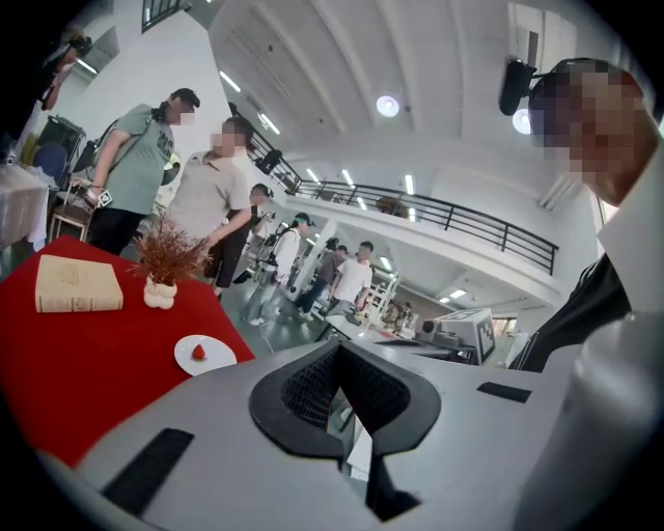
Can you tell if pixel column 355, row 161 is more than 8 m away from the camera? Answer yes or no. no
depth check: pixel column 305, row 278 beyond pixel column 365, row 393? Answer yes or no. yes
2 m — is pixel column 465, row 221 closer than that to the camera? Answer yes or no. no
